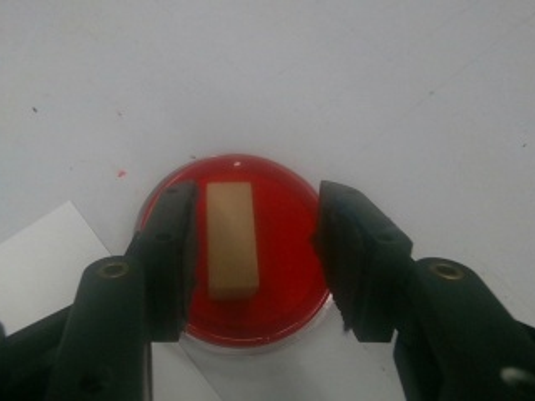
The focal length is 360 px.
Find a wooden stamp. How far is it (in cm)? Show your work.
Pixel: (233, 241)
Endpoints: (230, 182), (233, 299)
Span in the image = √((233 − 230)² + (299 − 182)²) = 117 px
Real span ≈ 3.9 cm
Distance = focal length × real span ÷ span in the image = 360 × 3.9 ÷ 117 = 12.0 cm
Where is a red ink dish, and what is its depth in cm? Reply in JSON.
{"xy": [283, 276], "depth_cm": 13.3}
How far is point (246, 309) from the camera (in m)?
0.126
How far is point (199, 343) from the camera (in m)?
0.133
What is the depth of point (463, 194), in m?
0.171
